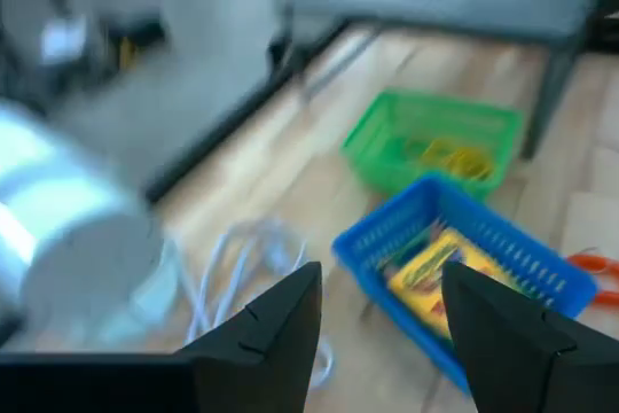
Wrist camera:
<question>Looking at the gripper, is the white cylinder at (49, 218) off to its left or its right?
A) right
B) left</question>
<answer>B) left</answer>
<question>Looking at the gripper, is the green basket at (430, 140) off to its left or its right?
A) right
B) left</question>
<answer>A) right</answer>
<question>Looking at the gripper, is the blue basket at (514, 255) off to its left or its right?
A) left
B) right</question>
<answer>B) right</answer>
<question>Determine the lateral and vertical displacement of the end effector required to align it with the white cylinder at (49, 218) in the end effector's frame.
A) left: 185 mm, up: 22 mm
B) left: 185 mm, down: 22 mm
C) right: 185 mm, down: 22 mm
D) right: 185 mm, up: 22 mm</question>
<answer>B) left: 185 mm, down: 22 mm</answer>
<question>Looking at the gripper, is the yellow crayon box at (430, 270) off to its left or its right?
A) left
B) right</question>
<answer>B) right</answer>
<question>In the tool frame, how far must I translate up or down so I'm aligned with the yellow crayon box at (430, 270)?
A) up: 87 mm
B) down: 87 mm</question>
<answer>B) down: 87 mm</answer>
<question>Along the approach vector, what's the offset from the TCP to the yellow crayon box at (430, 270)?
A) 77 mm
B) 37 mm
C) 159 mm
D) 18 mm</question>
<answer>C) 159 mm</answer>
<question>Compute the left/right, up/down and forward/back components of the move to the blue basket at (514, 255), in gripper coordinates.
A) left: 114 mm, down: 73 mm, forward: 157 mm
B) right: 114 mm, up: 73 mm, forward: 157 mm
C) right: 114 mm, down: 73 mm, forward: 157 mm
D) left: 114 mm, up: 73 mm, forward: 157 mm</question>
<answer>C) right: 114 mm, down: 73 mm, forward: 157 mm</answer>
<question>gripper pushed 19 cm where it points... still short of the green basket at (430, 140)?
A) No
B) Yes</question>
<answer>B) Yes</answer>
